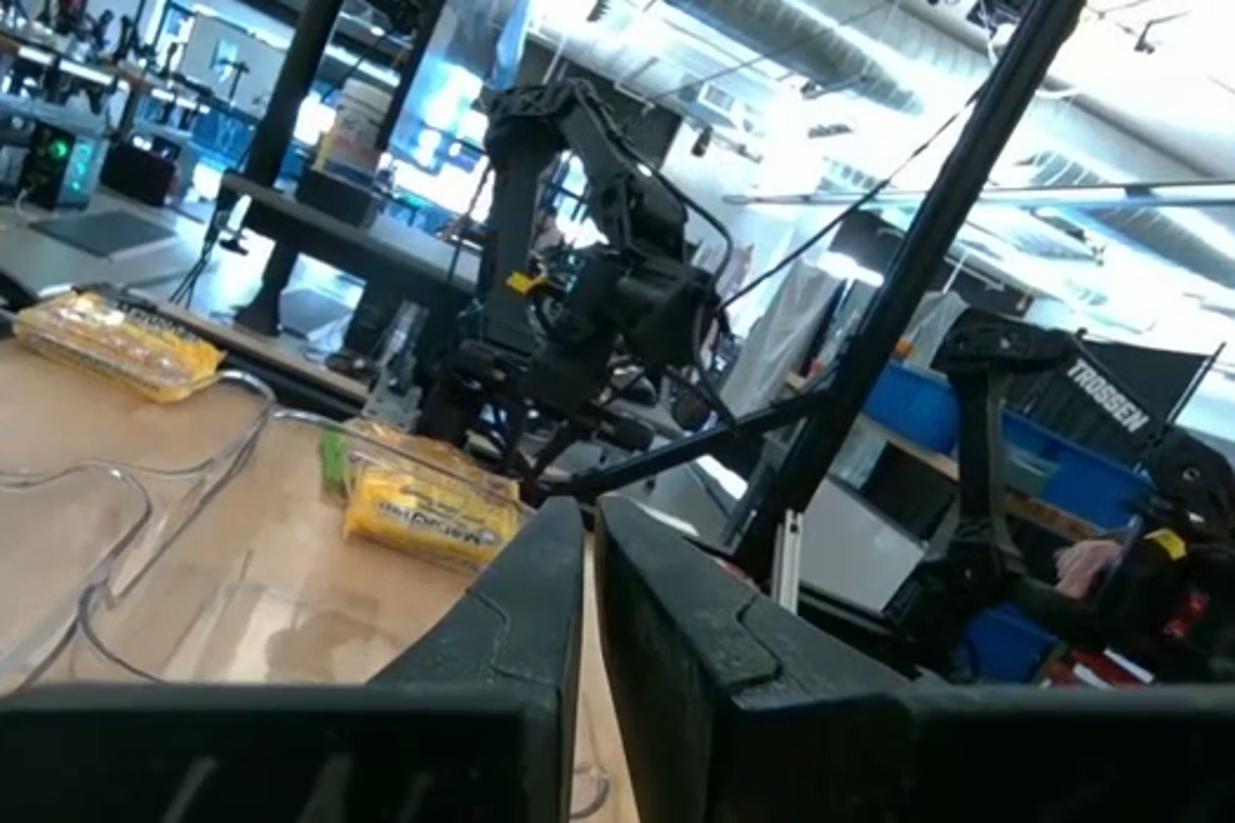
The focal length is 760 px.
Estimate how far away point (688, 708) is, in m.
0.07
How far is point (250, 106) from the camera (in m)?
4.50
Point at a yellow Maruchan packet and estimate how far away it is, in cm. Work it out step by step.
Location: (132, 349)
Edges: (33, 308), (212, 381)
Size in the image = sqrt((212 - 33)**2 + (381 - 308)**2) = 193 px
True size ~ 15.4 cm
Distance from the camera = focal length * true size / size in the image = 760 * 15.4 / 193 = 60.6 cm
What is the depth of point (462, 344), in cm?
72.5
